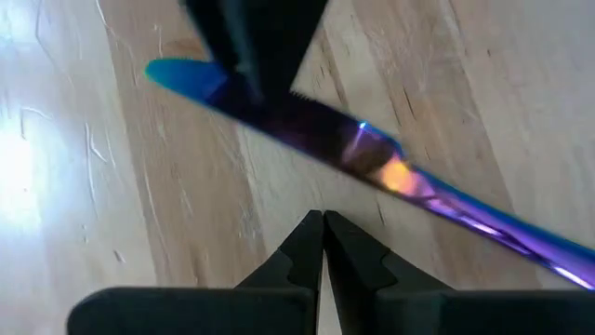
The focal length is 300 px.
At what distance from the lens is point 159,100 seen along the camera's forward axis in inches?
4.06

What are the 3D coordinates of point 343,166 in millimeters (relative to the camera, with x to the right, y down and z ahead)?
(14, -1, 96)

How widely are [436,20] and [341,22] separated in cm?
2.9

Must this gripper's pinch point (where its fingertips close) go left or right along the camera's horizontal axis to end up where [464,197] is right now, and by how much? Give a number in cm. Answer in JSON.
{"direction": "right", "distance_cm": 4.1}

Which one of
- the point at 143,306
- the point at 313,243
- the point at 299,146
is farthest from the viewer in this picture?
the point at 299,146

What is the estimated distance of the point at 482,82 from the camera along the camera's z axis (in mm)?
94

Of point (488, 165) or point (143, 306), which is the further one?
point (488, 165)

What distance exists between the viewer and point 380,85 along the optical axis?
9.3 cm

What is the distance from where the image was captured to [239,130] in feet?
0.326

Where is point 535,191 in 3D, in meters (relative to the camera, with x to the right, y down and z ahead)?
(0.073, 0.007, 0.092)

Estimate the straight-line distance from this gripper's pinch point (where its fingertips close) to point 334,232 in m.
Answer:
0.025

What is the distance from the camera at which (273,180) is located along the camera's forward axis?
0.098m

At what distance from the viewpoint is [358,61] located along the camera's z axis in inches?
3.69

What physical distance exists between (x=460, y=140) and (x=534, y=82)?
0.097 ft

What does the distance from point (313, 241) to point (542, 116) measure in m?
0.081

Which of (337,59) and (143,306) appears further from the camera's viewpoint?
(337,59)

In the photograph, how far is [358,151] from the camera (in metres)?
0.096

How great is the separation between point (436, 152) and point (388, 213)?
24 mm

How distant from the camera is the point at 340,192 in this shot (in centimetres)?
9.6

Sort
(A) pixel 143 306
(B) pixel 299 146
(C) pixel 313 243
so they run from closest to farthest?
1. (A) pixel 143 306
2. (C) pixel 313 243
3. (B) pixel 299 146

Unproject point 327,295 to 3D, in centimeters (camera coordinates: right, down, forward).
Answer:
(0.9, 4.0, 9.7)

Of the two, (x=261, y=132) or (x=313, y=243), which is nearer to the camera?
(x=313, y=243)

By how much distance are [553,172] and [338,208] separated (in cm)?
6.7

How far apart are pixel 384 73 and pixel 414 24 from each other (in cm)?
1.8

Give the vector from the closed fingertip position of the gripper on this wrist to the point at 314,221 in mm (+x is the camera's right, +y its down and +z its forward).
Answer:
(-6, -4, -19)

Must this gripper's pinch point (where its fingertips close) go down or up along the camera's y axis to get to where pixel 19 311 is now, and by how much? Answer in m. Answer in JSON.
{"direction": "down", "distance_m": 0.030}

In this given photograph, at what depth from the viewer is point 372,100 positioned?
0.094m
